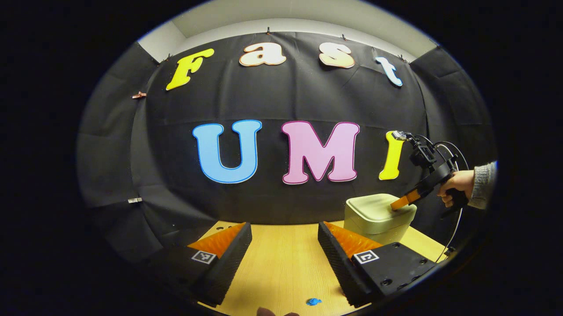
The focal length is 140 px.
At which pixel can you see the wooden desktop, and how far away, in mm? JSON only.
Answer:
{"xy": [281, 267], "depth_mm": 383}

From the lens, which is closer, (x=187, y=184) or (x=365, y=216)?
(x=365, y=216)

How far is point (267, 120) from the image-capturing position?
0.556m

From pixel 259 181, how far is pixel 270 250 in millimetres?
359

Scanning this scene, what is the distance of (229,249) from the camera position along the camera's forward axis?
85 millimetres

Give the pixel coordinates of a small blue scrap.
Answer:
[312, 301]

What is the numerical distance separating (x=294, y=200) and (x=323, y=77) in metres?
0.691

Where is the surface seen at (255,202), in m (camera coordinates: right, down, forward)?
(-0.129, 0.219, 0.644)

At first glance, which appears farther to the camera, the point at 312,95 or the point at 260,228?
the point at 260,228

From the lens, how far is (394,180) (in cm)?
61.2

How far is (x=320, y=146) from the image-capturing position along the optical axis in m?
0.582

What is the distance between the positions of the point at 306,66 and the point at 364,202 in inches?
27.73

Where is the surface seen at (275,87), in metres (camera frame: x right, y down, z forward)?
(-0.032, -0.375, 0.538)

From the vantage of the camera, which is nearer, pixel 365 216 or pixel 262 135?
pixel 365 216

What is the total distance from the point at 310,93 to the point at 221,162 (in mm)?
517

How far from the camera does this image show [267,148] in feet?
1.882

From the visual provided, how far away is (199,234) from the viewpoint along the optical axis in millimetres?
608

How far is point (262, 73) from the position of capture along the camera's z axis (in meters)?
0.527

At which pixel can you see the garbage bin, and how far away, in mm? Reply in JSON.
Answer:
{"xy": [379, 215], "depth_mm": 283}

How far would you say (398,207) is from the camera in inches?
10.17
